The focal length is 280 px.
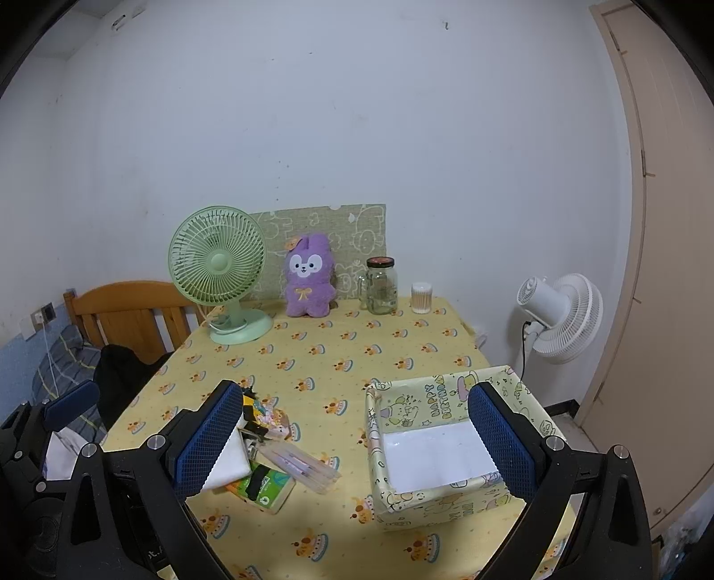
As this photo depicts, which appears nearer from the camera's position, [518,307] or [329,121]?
[329,121]

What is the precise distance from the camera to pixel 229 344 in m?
0.609

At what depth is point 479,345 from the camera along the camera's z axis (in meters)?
0.895

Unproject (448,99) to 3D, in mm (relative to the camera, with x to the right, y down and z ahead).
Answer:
(267, -591, 589)

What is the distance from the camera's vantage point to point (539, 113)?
0.572 metres

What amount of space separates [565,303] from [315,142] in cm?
84.0

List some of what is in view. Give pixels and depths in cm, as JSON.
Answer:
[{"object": "box", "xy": [446, 495], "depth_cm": 17.6}]

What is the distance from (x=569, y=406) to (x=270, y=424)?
59.67 inches

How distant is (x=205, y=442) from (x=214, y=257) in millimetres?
493

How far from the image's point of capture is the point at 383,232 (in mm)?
753

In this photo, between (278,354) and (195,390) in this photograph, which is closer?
(195,390)

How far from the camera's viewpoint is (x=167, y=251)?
75.5 centimetres

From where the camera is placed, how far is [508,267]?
78.4 centimetres

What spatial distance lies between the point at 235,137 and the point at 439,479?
2.951 ft

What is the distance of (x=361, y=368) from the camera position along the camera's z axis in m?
0.513

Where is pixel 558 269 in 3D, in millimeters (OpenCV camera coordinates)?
(729, -132, 779)

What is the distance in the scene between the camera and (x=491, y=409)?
0.087 metres

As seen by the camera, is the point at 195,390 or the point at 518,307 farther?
the point at 518,307
